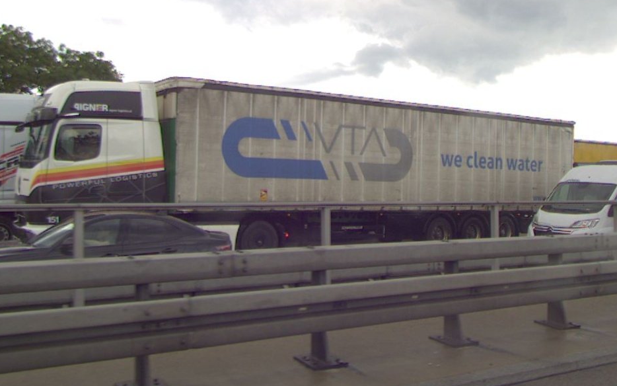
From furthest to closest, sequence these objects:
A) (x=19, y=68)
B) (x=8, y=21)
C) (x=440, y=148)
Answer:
1. (x=8, y=21)
2. (x=19, y=68)
3. (x=440, y=148)

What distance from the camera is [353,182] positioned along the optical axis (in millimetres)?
16709

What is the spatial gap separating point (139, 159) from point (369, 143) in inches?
241

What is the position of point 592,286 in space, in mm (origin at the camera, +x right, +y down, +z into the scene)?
(2613, 825, 6019)

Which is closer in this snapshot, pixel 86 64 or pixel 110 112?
pixel 110 112

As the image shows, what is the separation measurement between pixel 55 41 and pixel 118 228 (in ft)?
137

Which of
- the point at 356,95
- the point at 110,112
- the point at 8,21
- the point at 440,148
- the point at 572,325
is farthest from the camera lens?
the point at 8,21

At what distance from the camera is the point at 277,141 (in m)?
15.5

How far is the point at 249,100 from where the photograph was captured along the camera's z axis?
15.1m

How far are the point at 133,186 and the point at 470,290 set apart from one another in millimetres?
9874

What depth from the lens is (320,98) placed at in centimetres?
1609

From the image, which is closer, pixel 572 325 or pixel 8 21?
pixel 572 325

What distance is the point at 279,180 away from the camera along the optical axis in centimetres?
1556

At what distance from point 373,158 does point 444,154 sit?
2.59m

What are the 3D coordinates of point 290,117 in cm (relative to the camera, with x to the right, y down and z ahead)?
(-44, -176, 1568)

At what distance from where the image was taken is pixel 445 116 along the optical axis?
18374mm

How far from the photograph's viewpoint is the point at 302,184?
15907 millimetres

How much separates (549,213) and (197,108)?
9.01 metres

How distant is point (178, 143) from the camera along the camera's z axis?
1431 centimetres

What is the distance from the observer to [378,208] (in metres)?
19.7

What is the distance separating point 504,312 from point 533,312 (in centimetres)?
29

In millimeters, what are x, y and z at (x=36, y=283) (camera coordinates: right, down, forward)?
(-1566, 496, 3756)
